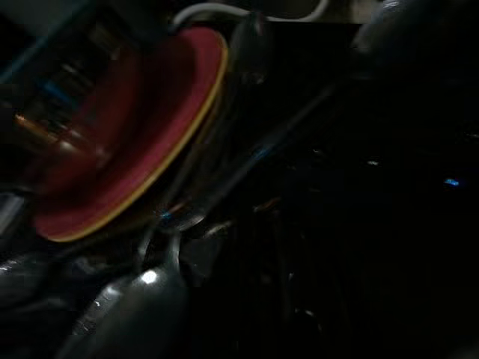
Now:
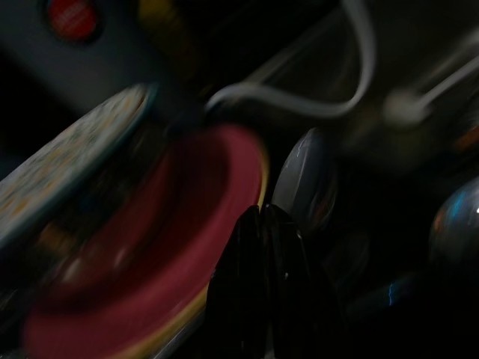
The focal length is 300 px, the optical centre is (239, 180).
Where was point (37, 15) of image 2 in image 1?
out of view
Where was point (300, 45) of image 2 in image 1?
out of view
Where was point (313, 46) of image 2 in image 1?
out of view
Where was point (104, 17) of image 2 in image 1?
out of view
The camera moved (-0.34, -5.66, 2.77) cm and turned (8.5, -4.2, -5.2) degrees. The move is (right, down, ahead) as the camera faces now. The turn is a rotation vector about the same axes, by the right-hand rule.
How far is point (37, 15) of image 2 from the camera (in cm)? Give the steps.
Same point in image 1: out of view, so can't triangulate
Depth ≈ 23.9 cm
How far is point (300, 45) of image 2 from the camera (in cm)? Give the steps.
Same point in image 1: out of view, so can't triangulate
Depth ≈ 45.0 cm
